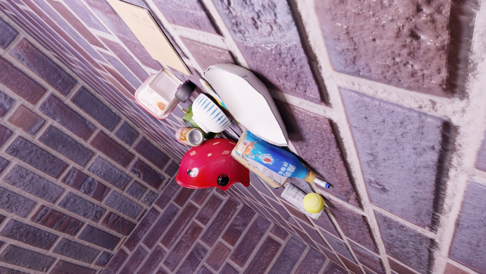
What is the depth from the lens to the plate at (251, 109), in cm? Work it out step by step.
Edges: (220, 63), (284, 146)
True size parallel to the image plane ≈ 21.7 cm
Size in the image = √((284 − 220)² + (146 − 63)²) = 105 px
Focal length ≈ 350 px
Distance = focal length × true size / size in the image = 350 × 21.7 / 105 = 72.3 cm
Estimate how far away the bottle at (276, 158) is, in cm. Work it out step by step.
Edges: (237, 141), (308, 177)
True size parallel to the image plane ≈ 20.3 cm
Size in the image = √((308 − 237)² + (177 − 141)²) = 80 px
Distance = focal length × true size / size in the image = 350 × 20.3 / 80 = 88.8 cm
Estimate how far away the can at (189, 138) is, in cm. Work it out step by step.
Edges: (175, 135), (204, 138)
True size parallel to the image plane ≈ 9.6 cm
Size in the image = √((204 − 175)² + (138 − 135)²) = 29 px
Distance = focal length × true size / size in the image = 350 × 9.6 / 29 = 115.9 cm
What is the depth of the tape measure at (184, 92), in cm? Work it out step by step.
Edges: (192, 82), (178, 100)
True size parallel to the image plane ≈ 6.0 cm
Size in the image = √((192 − 178)² + (100 − 82)²) = 23 px
Distance = focal length × true size / size in the image = 350 × 6.0 / 23 = 91.3 cm
